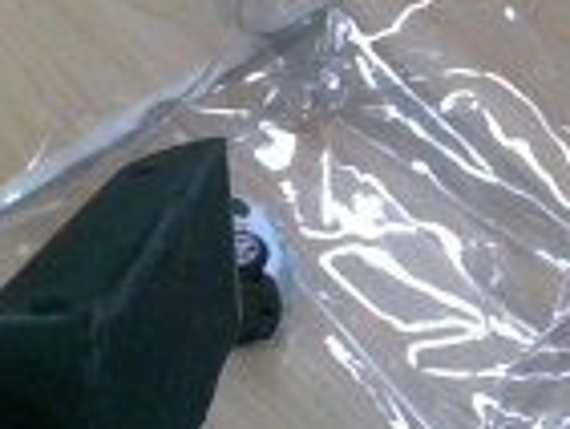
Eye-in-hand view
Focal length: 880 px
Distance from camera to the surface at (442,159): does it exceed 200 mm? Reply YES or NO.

YES.

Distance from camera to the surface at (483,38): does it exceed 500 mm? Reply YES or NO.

NO.

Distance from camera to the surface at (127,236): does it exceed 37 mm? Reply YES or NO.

YES.

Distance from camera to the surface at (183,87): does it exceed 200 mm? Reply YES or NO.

YES.

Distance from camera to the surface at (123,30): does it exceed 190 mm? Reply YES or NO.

YES.

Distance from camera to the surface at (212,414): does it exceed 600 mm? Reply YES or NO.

NO.

